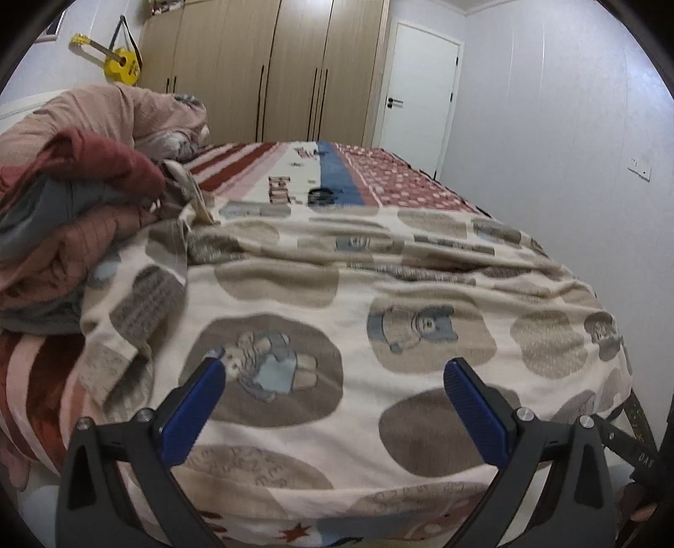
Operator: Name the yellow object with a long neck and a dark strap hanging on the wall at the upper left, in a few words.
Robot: a small guitar or ukulele
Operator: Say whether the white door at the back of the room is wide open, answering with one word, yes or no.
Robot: No
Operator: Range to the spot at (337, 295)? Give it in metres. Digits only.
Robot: 0.213
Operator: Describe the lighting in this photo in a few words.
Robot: dim indoor lighting
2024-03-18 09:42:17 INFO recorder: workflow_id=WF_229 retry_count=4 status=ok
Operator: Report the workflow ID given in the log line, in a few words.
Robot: WF_229
